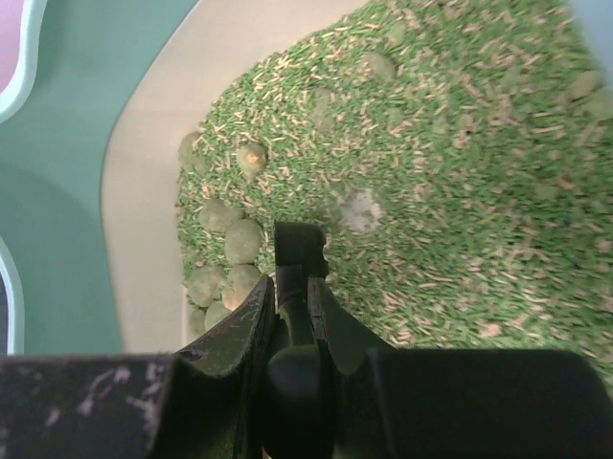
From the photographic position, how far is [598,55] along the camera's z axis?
0.152 m

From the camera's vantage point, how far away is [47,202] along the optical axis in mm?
236

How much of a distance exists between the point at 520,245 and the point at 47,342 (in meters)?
0.254

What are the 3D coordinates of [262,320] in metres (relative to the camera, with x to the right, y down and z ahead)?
(-0.011, 0.023, 0.099)

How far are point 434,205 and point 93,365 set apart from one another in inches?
7.21

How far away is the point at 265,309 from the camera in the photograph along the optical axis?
0.353 ft

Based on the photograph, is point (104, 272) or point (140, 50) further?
point (104, 272)

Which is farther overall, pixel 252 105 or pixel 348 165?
pixel 252 105

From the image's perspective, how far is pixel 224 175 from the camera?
27.5 centimetres

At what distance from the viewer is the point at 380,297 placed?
0.709ft

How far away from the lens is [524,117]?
0.168 meters

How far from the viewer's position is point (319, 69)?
0.228 m

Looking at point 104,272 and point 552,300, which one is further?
point 104,272

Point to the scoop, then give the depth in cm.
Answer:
(299, 251), 18.1 cm

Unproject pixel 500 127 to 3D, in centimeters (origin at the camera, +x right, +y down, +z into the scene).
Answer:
(9.1, -4.9, 17.4)

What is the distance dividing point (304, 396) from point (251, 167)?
20.3cm

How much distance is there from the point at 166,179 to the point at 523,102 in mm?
251

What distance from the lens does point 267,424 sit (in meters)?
0.074

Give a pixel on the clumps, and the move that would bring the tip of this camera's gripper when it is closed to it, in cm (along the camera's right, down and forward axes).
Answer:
[231,240], offset (-5.0, -1.5, 12.2)
